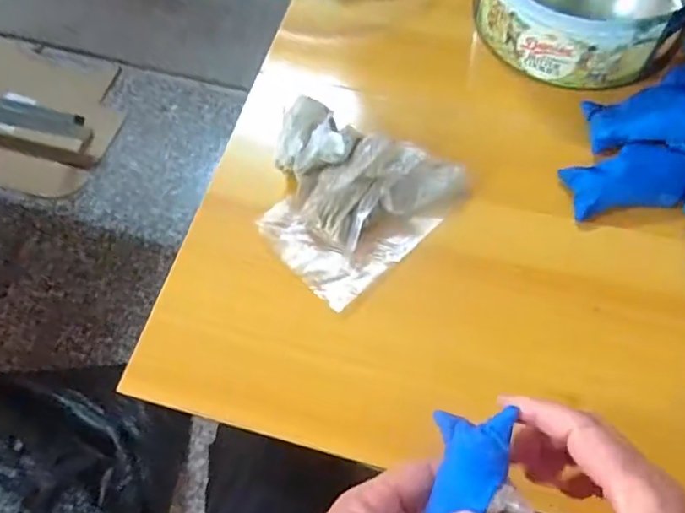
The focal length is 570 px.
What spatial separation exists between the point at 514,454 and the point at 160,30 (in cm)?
122.0

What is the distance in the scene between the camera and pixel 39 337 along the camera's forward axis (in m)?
0.984

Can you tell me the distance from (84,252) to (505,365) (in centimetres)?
85.3

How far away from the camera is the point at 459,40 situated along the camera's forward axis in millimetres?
552

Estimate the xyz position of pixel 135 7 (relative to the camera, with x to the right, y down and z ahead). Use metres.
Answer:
(-0.466, -0.563, 1.293)

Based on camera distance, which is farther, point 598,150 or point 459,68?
point 459,68

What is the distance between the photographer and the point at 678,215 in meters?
0.421

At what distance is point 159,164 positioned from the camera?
1.118 metres

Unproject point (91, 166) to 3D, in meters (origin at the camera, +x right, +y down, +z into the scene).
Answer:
(-0.494, -0.178, 1.133)

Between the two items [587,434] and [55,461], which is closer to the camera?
[587,434]

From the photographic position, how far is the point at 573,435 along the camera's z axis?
0.862 feet

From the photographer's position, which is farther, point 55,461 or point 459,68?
point 55,461

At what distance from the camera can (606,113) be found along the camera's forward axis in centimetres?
45.6

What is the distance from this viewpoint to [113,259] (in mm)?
1036

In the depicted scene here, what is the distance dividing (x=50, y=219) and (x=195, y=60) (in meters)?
0.440

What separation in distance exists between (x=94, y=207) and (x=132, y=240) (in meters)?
0.110

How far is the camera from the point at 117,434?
75.3 centimetres

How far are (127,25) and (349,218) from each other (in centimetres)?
107.6

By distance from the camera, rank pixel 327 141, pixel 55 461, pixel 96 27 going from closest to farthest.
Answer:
pixel 327 141, pixel 55 461, pixel 96 27

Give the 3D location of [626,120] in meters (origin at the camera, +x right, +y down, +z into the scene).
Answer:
(0.228, -0.110, 0.452)

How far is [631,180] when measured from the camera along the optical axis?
427 mm

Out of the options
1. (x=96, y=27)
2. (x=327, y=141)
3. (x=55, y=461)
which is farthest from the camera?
(x=96, y=27)

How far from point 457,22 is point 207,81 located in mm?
764
